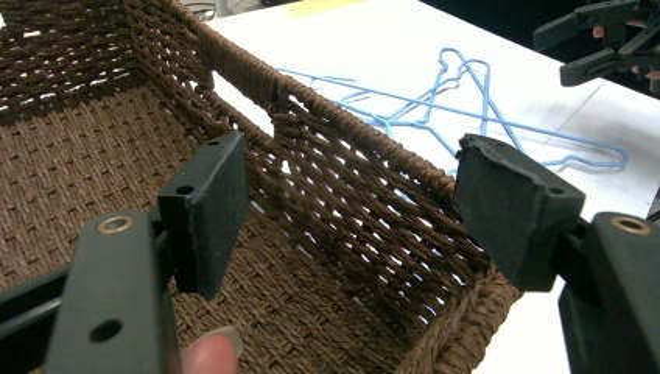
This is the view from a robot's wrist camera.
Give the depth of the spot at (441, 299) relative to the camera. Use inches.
Its depth is about 6.5 inches.
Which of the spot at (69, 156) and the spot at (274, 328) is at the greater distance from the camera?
That would be the spot at (69, 156).
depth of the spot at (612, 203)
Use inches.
Close to 12.7 inches.
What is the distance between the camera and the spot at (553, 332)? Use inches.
Looks like 8.9 inches.
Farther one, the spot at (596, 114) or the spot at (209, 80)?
the spot at (596, 114)
